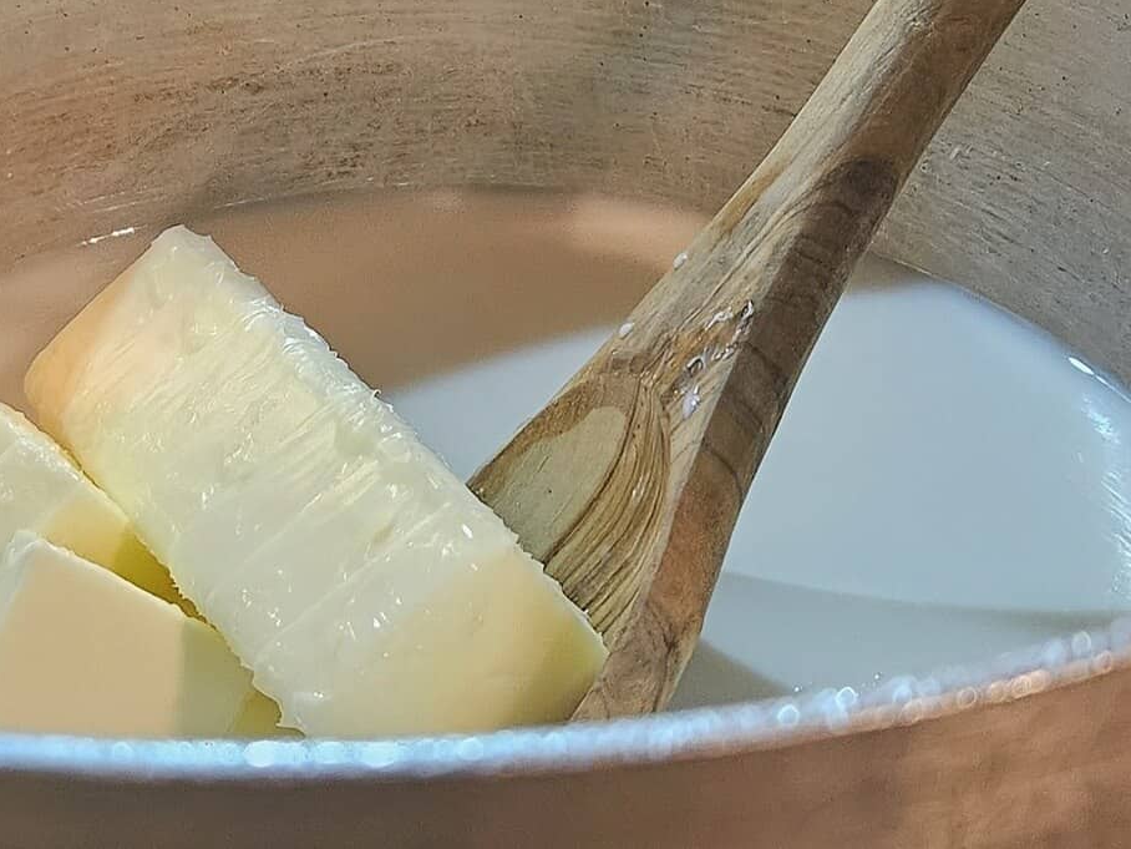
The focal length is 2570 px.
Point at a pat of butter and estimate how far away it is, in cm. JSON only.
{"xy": [304, 511], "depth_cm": 26.5}
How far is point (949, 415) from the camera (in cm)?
30.6
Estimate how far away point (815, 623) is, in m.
0.285
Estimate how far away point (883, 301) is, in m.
0.321
